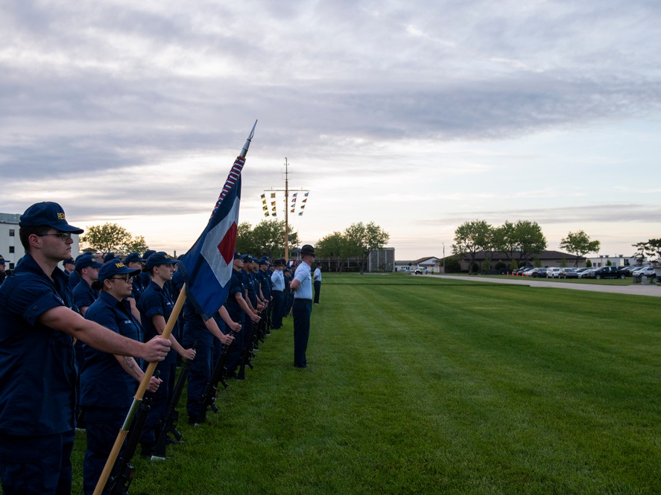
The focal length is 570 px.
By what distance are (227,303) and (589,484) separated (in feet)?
24.1

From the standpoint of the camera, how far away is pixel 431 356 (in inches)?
517

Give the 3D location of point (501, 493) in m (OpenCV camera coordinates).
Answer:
(1.62, 2.33, 5.38)

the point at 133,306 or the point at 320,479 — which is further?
the point at 133,306

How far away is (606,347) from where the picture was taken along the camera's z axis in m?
14.2

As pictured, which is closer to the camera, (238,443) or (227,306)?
(238,443)

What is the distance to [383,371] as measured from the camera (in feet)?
36.9

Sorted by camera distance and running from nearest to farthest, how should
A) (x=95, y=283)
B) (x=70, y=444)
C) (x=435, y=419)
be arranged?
(x=70, y=444) < (x=95, y=283) < (x=435, y=419)

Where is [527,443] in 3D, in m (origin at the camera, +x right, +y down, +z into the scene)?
(2.36, 2.34, 6.81)

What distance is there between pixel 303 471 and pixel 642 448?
3.97m

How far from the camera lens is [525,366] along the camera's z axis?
11714 mm

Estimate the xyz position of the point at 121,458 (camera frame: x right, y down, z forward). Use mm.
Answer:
(-1662, 1681, 4493)

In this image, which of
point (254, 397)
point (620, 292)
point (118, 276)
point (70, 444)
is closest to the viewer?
point (70, 444)

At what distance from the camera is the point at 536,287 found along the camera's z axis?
48496mm

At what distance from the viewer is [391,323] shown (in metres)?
20.3

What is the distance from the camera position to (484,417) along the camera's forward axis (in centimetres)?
793

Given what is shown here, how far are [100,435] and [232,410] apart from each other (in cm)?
366

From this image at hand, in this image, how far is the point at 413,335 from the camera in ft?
55.8

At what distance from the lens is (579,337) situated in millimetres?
16139

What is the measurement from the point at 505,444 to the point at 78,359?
16.6 ft

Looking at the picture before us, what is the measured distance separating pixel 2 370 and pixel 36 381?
21 cm

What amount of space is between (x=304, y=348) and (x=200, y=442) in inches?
194
